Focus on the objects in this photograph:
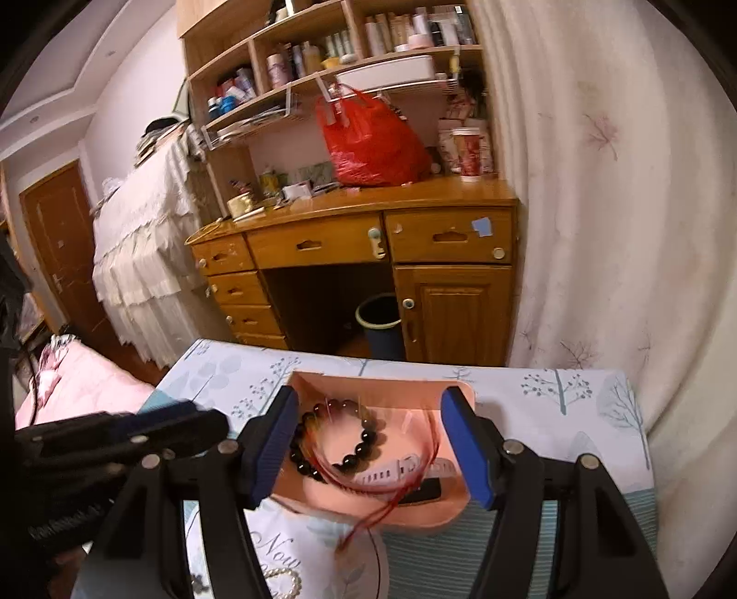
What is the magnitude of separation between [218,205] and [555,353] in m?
1.40

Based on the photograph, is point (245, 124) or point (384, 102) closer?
point (384, 102)

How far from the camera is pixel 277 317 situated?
1.08 metres

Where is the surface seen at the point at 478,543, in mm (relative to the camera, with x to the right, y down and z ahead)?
(81, 168, 148)

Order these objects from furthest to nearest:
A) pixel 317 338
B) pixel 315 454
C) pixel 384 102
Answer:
1. pixel 317 338
2. pixel 384 102
3. pixel 315 454

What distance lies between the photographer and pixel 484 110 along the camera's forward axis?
0.74m

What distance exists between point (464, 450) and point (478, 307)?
2.447 feet

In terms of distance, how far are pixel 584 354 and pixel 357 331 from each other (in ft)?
3.84

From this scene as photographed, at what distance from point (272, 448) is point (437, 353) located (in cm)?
88.7

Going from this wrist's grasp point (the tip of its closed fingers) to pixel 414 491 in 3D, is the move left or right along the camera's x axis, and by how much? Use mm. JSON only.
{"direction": "right", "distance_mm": 33}

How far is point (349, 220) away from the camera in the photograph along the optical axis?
2.400 ft

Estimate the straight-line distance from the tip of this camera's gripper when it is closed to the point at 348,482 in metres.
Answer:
0.13

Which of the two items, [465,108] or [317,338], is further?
[317,338]

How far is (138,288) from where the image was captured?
111.4cm

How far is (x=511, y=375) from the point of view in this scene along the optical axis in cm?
26.9

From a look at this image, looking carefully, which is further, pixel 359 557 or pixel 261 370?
pixel 261 370

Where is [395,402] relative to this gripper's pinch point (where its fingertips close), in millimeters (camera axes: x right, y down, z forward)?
(24, 45, 131)

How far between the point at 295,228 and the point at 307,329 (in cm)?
56.2

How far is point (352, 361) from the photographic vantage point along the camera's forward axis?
0.34 metres

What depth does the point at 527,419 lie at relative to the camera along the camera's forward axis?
0.22m

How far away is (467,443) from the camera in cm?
8.3

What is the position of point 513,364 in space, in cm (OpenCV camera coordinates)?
(40.0, 13.1, 70.7)

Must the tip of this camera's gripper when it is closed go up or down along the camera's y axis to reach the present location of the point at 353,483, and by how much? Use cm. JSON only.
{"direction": "down", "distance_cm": 9.9}

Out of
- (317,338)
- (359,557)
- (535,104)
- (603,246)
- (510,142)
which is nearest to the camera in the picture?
(359,557)

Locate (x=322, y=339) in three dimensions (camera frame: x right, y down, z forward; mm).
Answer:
(-231, 109, 1367)

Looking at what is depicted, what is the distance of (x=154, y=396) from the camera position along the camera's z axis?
34.4 centimetres

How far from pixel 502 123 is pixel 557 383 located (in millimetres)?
715
